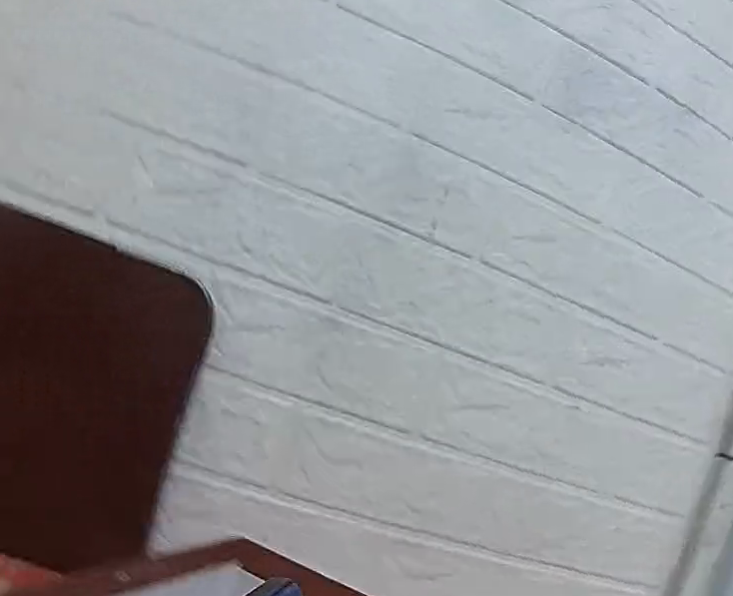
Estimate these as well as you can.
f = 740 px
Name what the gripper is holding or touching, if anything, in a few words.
Can't tell; no gripper clearly visible
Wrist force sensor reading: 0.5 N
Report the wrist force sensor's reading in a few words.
0.5 N
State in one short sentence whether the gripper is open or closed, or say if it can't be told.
It can't be told, because the gripper isn't clearly in view.
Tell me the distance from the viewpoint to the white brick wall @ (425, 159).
I'd say 58.0 cm.
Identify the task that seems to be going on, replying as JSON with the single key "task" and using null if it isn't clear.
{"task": null}
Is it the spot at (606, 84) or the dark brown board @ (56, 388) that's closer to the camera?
The dark brown board @ (56, 388).
